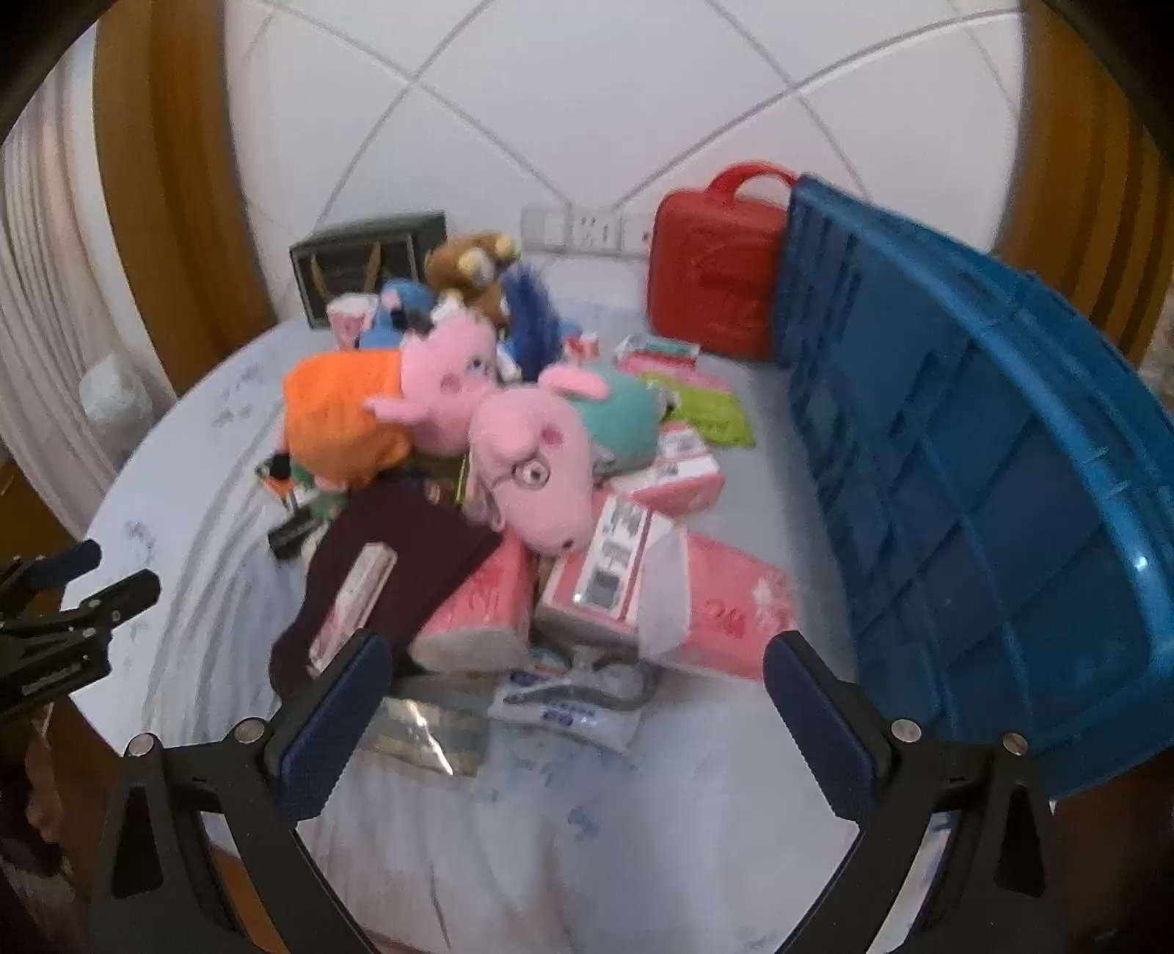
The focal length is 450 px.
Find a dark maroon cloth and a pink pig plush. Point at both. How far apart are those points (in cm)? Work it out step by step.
Dark maroon cloth: at (438, 548), depth ≈ 30.4 cm
Pink pig plush: at (527, 439), depth ≈ 28.7 cm
Offset across the image ≈ 9.7 cm
Depth offset = 30.4 − 28.7 = 1.7 cm
Total distance = √(offset across the image² + depth offset²) = √(9.7² + 1.7²) = 9.8 cm
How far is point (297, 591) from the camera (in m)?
0.36
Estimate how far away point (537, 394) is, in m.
0.32
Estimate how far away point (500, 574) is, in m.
0.29
